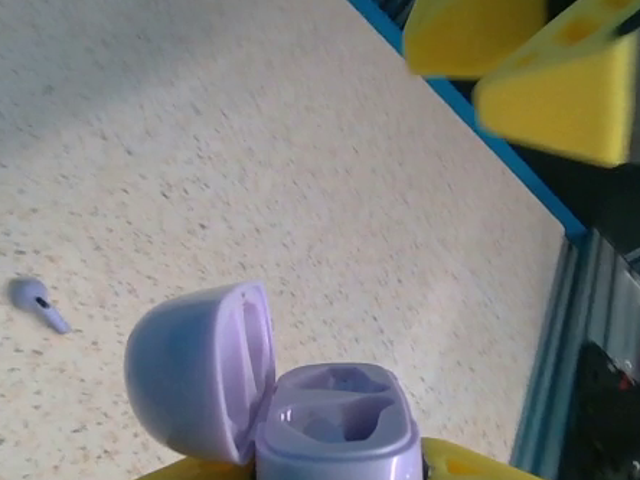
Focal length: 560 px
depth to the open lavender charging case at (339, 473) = 6 centimetres
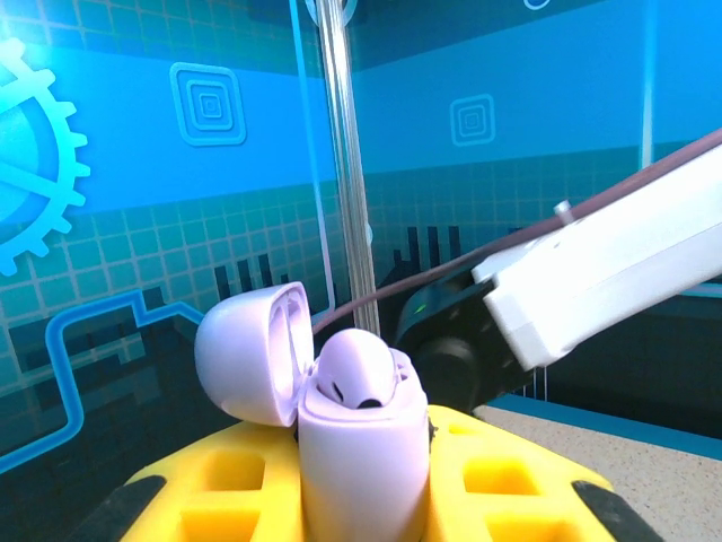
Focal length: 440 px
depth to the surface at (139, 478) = 7 centimetres
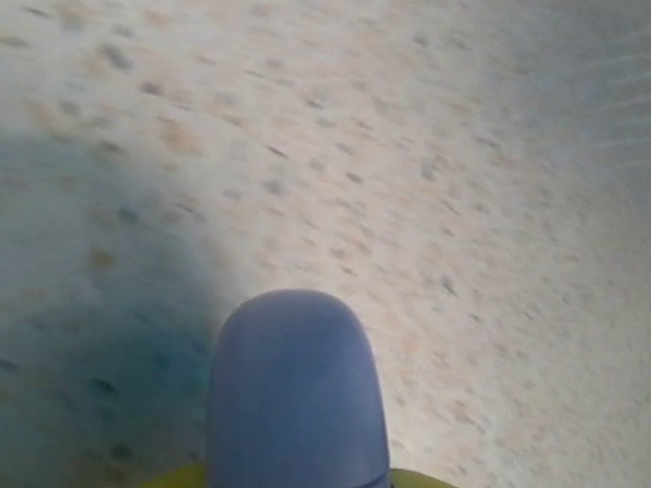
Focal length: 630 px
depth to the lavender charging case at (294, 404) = 6 centimetres
